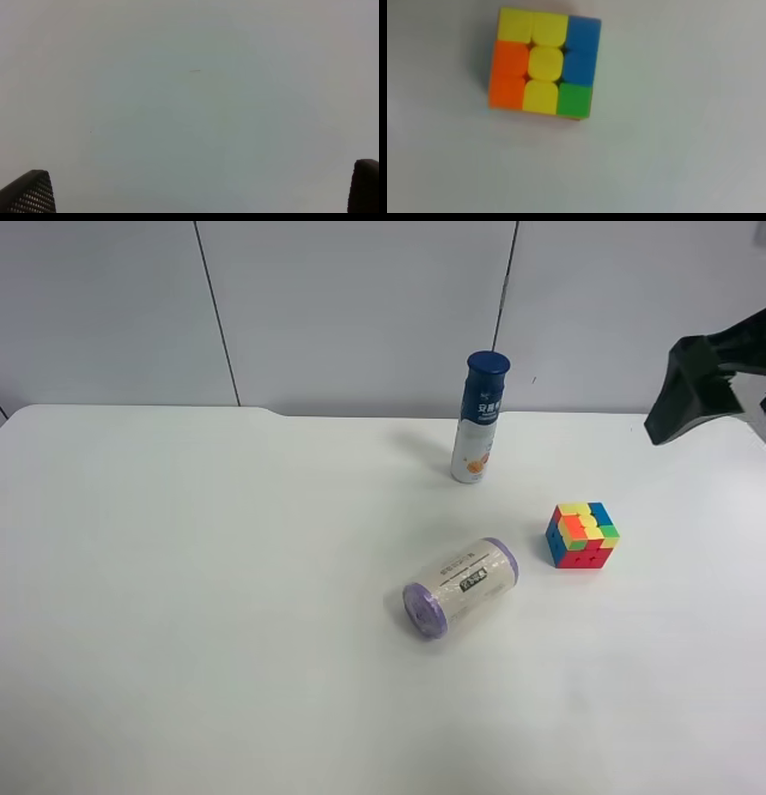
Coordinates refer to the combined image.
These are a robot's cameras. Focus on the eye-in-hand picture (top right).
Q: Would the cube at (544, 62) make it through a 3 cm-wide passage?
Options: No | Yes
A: No
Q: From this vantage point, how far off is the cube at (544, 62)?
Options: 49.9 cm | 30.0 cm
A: 30.0 cm
